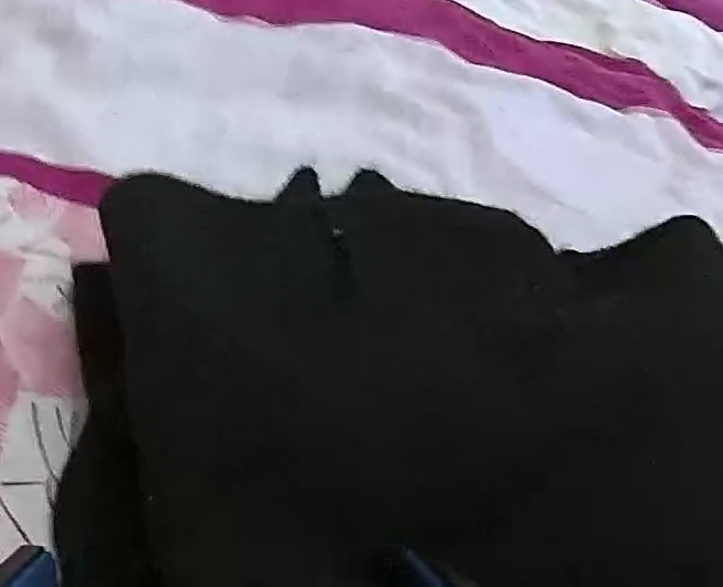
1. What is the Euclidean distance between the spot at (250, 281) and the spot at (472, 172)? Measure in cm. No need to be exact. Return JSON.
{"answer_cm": 17}
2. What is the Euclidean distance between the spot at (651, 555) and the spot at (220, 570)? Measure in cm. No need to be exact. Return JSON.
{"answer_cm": 9}
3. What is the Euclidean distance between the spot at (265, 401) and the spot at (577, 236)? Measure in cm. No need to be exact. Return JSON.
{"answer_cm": 20}
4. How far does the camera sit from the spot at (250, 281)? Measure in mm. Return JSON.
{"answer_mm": 202}
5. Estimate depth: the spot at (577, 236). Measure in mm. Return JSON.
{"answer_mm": 336}
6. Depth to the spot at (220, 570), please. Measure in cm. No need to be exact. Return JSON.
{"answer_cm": 14}
